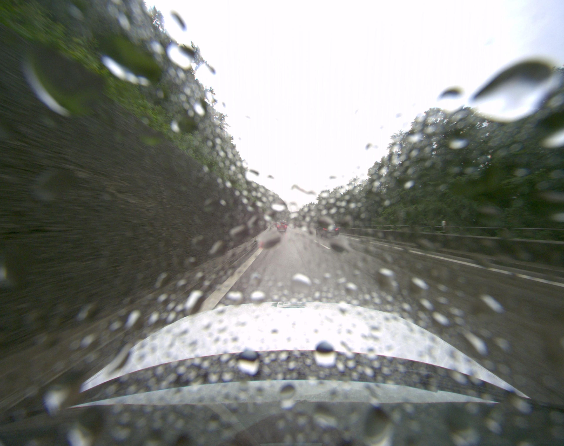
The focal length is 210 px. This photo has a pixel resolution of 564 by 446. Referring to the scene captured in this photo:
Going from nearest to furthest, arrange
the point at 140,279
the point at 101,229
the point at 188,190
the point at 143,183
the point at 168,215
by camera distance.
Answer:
the point at 101,229 < the point at 140,279 < the point at 143,183 < the point at 168,215 < the point at 188,190

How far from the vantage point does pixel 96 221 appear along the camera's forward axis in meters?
3.72

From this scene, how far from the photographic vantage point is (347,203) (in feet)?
182

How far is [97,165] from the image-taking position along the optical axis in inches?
158

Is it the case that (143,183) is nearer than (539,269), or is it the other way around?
(143,183)

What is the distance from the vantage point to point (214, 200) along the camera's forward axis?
35.0 feet

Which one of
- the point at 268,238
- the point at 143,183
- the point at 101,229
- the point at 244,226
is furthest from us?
the point at 268,238

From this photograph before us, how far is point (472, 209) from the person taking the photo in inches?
708

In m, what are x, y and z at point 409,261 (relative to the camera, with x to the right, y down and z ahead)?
(4.85, 1.52, 8.27)

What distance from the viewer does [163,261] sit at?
5.14 meters

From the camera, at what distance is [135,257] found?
4298 millimetres

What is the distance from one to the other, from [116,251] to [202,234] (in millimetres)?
4140

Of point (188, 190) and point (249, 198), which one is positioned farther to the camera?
point (249, 198)

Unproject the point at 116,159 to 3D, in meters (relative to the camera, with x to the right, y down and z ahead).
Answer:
(-3.69, -1.34, 4.60)

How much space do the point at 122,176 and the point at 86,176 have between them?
2.75 feet

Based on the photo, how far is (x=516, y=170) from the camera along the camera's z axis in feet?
60.7

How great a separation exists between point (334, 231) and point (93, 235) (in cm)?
1857

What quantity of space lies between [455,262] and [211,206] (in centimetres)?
1037

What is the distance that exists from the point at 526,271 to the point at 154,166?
1137 cm

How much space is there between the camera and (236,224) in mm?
14024

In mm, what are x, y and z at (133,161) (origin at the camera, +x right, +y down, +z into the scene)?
(-3673, -1428, 5099)

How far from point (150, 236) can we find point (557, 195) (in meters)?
23.0
